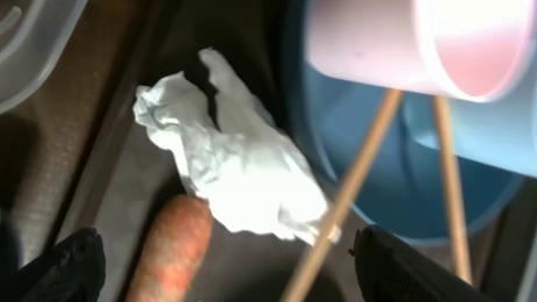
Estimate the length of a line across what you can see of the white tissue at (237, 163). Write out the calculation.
True size ≈ 9.6 cm
Opposite edges: (167, 76), (297, 237)
Apparent size = sqrt((297 - 167)^2 + (237 - 76)^2) = 207 px
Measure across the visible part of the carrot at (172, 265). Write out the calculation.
True size ≈ 2.4 cm
Opposite edges: (142, 254), (194, 273)
Apparent size = sqrt((194 - 142)^2 + (273 - 254)^2) = 55 px
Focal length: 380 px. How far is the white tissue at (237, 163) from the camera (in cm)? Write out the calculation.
Distance from the camera = focal length * true size / apparent size = 380 * 9.6 / 207 = 17.6 cm
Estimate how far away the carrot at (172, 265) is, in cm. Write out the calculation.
Distance from the camera = focal length * true size / apparent size = 380 * 2.4 / 55 = 16.6 cm
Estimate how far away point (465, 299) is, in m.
0.060
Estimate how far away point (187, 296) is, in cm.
19.4
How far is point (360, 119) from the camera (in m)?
0.235
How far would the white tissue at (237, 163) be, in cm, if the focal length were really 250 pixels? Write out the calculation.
Distance from the camera = focal length * true size / apparent size = 250 * 9.6 / 207 = 11.6 cm
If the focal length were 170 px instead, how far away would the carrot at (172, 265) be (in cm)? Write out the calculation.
Distance from the camera = focal length * true size / apparent size = 170 * 2.4 / 55 = 7.4 cm
